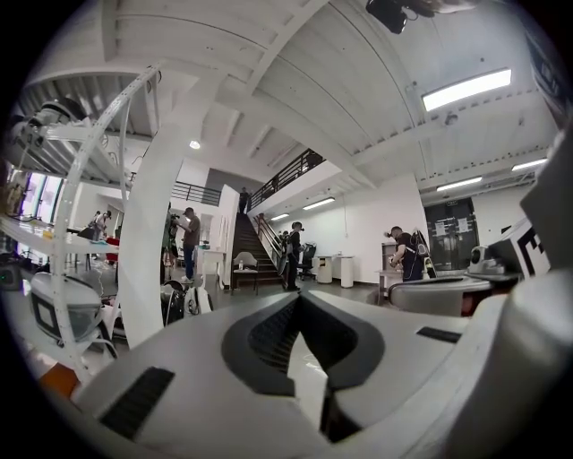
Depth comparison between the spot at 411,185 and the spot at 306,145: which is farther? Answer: The spot at 411,185
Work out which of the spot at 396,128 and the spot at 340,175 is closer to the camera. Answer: The spot at 396,128
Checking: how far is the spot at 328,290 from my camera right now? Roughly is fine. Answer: ~255 centimetres
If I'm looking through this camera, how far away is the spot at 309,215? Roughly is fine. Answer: ~429 centimetres
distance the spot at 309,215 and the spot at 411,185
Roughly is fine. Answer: ~288 centimetres
